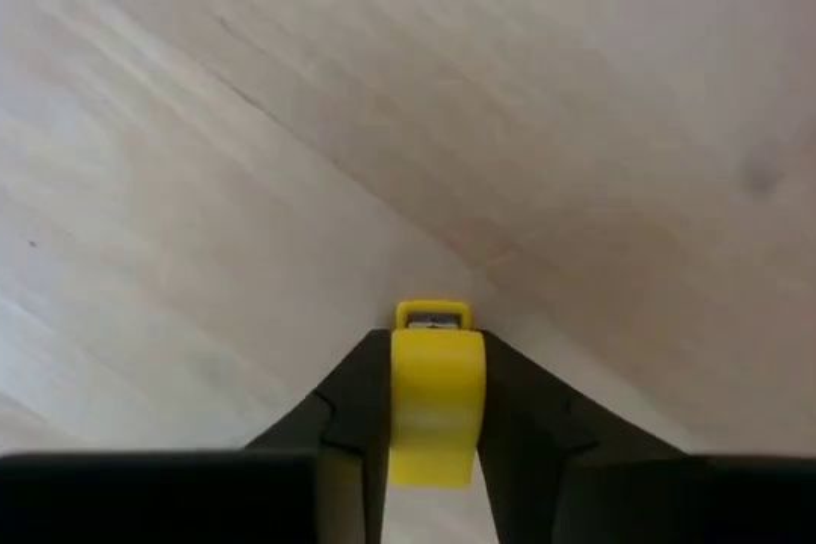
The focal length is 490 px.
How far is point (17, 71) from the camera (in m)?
0.097
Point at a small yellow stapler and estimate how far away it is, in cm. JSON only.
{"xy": [434, 384], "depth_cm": 8.6}
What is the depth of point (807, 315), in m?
0.104
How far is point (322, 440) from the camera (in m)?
0.060
